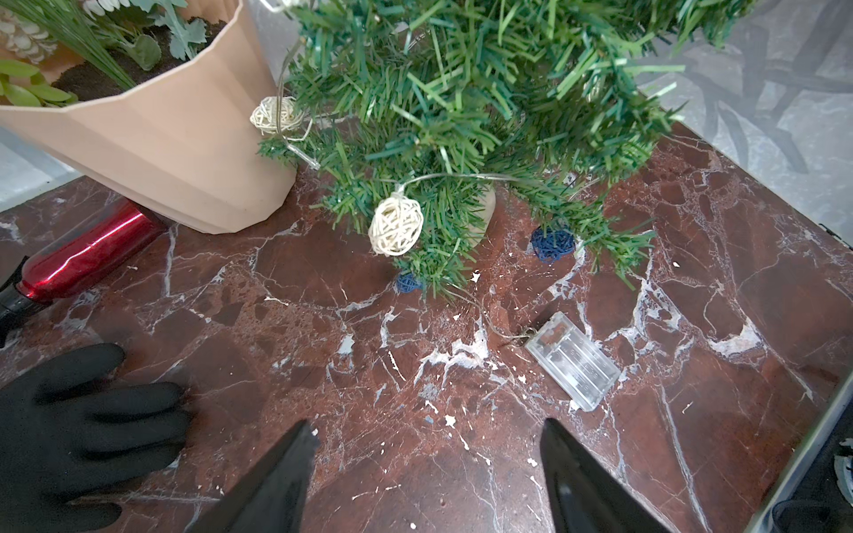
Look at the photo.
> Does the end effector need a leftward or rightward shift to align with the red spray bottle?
left
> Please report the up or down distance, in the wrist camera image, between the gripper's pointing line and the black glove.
down by 14.4 centimetres
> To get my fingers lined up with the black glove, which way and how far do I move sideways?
left by 28.4 centimetres
